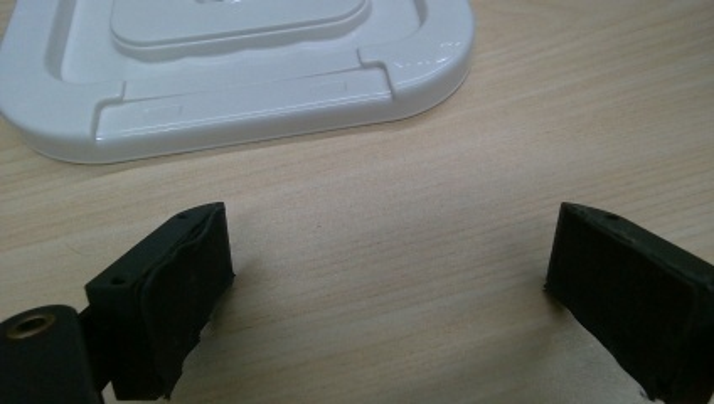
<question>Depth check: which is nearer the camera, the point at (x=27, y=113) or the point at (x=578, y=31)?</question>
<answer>the point at (x=27, y=113)</answer>
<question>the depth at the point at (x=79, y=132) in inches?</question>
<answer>approximately 4.4 inches</answer>
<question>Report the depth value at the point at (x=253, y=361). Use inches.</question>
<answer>approximately 3.7 inches</answer>
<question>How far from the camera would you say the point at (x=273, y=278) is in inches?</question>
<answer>approximately 4.1 inches</answer>
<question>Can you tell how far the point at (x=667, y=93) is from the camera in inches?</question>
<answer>approximately 5.2 inches</answer>
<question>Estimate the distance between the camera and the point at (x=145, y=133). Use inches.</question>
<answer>approximately 4.5 inches</answer>
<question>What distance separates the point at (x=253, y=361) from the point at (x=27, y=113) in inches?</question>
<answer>approximately 4.2 inches</answer>
